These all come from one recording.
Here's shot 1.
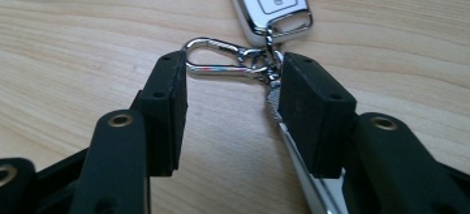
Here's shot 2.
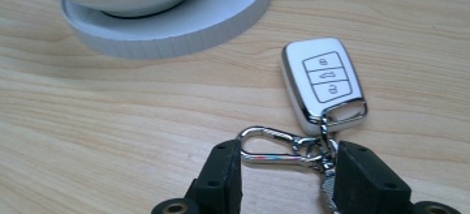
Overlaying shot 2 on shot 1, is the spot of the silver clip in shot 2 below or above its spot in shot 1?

Below

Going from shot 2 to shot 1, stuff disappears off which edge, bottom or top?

Top

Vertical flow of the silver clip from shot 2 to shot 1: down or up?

Up

